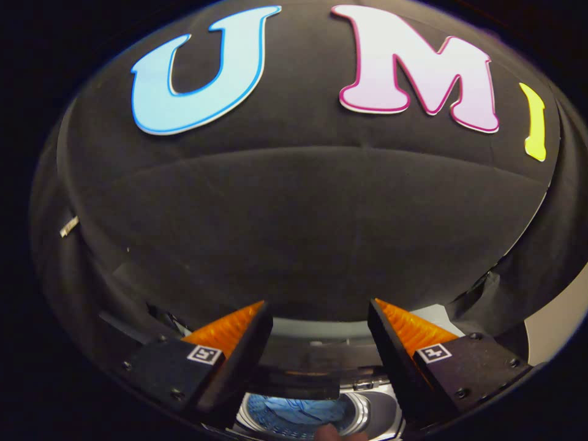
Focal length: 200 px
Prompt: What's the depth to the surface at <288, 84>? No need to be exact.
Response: ~9 inches.

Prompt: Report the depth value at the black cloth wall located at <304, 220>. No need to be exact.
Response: ~15 inches.

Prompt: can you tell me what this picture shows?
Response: it's a fisheye view past two black and orange gripper fingers towards a black backdrop with big colourful letters on it, with part of a fingertip and something round and blue at the bottom.

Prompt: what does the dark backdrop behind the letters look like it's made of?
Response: it looks like it's made of black fabric.

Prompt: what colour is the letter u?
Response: the u is light blue.

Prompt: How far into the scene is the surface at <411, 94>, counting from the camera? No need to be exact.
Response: ~9 inches.

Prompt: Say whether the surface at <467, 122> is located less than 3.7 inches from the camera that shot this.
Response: No.

